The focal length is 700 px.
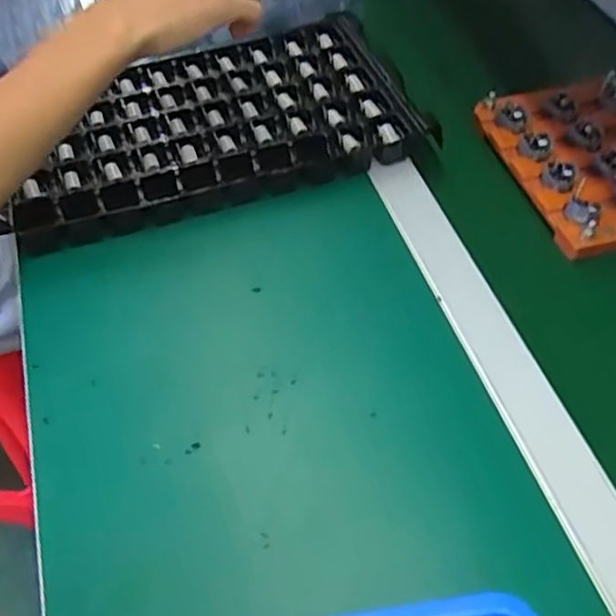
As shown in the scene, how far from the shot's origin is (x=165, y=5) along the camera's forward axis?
47.1cm

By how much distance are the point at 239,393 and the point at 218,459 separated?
0.045 metres

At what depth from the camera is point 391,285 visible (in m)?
0.561

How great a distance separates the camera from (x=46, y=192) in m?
0.551

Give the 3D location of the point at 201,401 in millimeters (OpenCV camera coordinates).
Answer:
(-69, 60, 448)

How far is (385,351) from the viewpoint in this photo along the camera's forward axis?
54.1 cm

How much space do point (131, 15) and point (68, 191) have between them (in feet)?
0.497

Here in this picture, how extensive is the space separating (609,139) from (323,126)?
24.2 cm

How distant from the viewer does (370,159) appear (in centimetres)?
59.3

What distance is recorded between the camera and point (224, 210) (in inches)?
22.06

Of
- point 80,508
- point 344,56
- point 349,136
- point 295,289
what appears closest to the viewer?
point 80,508

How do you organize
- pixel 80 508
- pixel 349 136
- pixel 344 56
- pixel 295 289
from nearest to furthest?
1. pixel 80 508
2. pixel 295 289
3. pixel 349 136
4. pixel 344 56

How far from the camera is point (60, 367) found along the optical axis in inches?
18.45

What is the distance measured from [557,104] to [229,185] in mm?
305

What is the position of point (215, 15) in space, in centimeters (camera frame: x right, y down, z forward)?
(-6.8, -21.2, 51.2)

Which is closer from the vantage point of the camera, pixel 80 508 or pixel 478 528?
pixel 80 508

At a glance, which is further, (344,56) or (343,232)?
(344,56)

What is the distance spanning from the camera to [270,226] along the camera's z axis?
55.3cm

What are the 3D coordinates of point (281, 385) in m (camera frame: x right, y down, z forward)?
(-0.018, 0.051, 0.466)

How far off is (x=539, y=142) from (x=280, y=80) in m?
0.233

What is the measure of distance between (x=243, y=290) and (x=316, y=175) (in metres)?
0.125

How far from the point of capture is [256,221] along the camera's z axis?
0.555 meters

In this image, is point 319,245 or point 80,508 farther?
point 319,245
